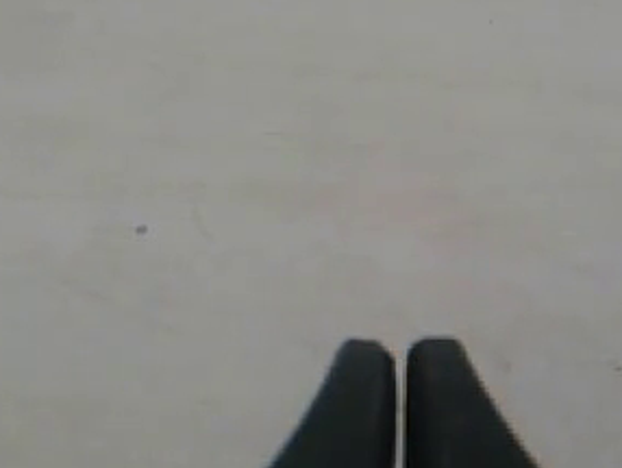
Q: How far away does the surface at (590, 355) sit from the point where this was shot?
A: about 0.336 m
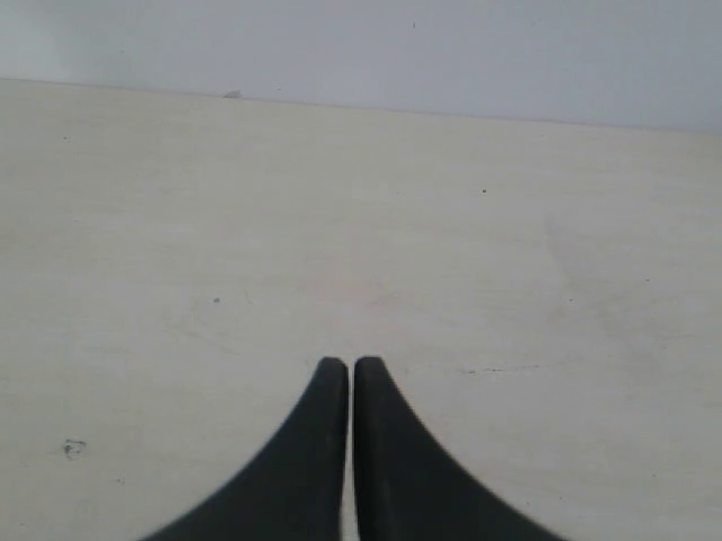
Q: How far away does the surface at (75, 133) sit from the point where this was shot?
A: about 0.577 m
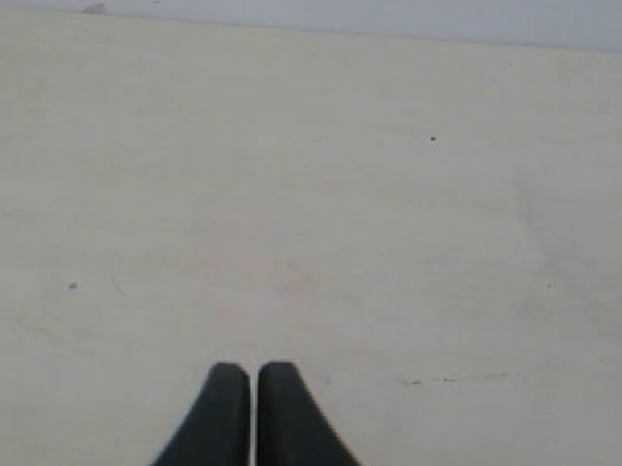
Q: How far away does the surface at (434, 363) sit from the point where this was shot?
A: about 0.349 m
